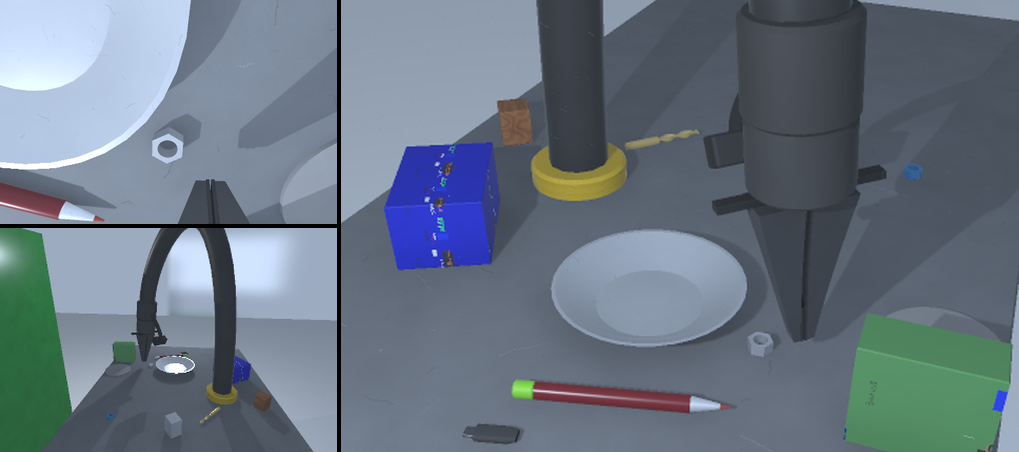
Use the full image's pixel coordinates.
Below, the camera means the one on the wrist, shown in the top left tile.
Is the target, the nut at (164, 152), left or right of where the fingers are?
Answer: left
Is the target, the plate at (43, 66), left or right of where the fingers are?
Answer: left
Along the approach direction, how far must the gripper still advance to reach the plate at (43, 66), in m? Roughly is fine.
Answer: 0.01 meters
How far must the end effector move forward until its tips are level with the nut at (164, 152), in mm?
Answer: 14 millimeters
